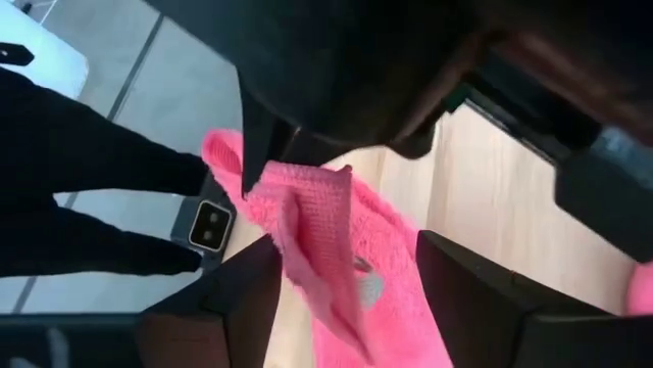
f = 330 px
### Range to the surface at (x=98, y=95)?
Maybe 219.0 centimetres.

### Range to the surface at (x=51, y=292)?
Maybe 157.5 centimetres.

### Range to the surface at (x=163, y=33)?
Maybe 220.6 centimetres.

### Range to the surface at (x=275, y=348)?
Maybe 28.3 centimetres.

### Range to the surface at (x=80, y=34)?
Maybe 267.2 centimetres.

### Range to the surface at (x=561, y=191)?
Maybe 7.0 centimetres.

